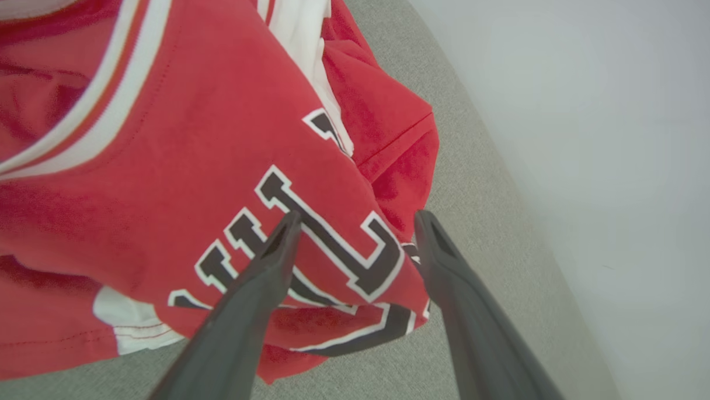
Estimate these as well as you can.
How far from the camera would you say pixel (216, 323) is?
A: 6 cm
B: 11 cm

A: 6 cm

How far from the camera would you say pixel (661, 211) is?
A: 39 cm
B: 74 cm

A: 39 cm

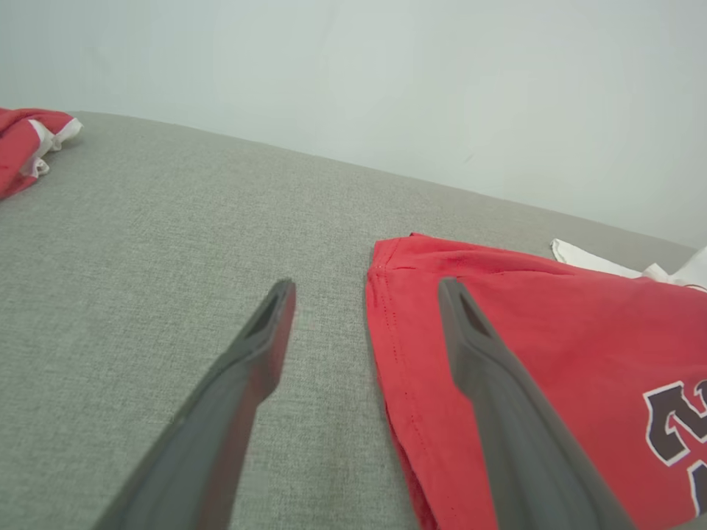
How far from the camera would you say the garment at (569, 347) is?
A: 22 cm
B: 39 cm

A: 22 cm

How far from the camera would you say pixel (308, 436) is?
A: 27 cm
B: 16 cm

B: 16 cm

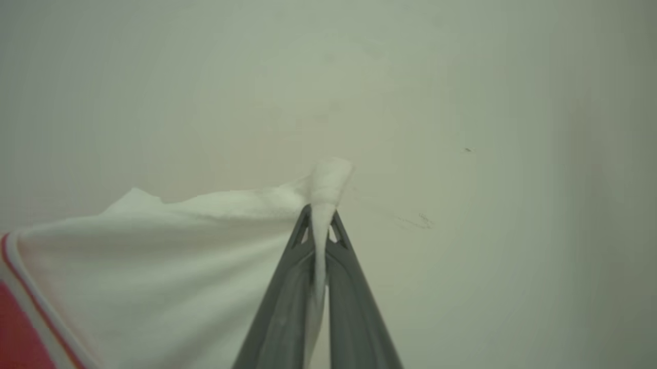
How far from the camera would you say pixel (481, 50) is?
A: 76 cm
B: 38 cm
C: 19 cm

B: 38 cm

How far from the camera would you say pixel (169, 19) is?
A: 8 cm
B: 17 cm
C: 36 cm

C: 36 cm

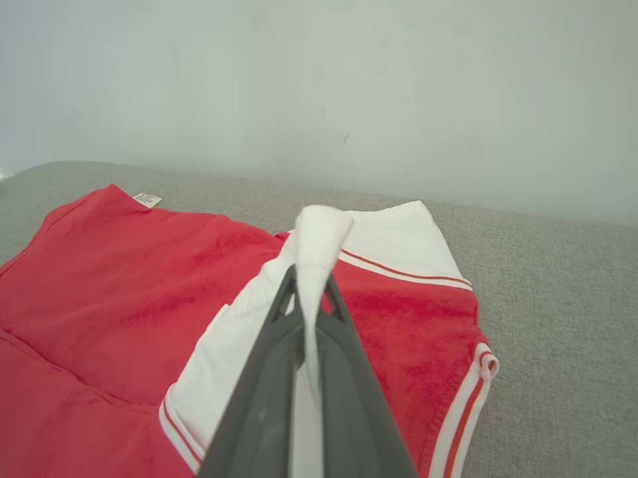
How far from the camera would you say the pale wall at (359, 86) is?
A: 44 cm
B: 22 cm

A: 44 cm

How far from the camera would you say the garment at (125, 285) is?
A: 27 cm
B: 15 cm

A: 27 cm

